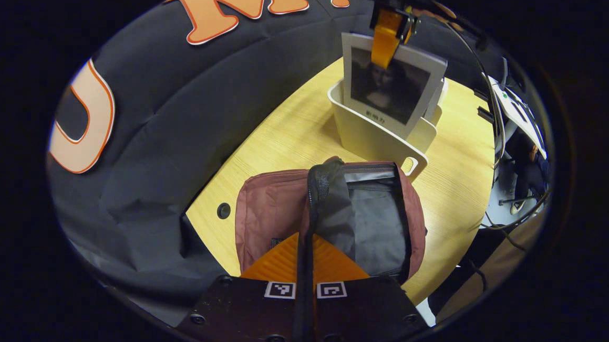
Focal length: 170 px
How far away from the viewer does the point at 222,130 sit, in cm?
42.7 cm

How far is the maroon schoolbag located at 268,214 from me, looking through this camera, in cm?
33.5 cm

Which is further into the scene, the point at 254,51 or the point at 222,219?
the point at 222,219

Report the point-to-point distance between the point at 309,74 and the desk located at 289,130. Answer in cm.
30.6 cm

